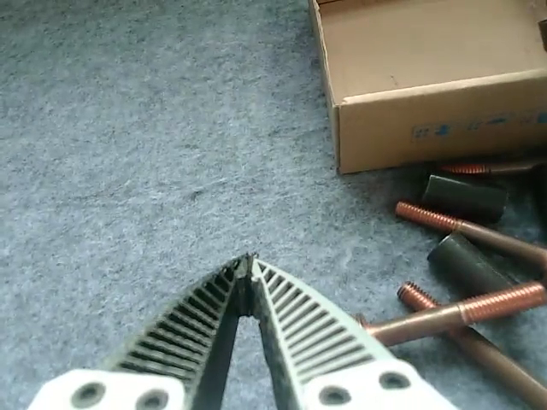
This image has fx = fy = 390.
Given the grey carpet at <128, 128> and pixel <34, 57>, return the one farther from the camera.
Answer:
Pixel <34, 57>.
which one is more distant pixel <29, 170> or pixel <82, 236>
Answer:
Pixel <29, 170>.
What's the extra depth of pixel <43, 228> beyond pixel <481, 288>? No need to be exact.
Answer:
74mm.
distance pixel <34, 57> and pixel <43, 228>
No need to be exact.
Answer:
173mm.
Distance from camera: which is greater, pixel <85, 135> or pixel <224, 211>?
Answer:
Pixel <85, 135>.
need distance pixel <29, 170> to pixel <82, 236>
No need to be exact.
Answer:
74mm.
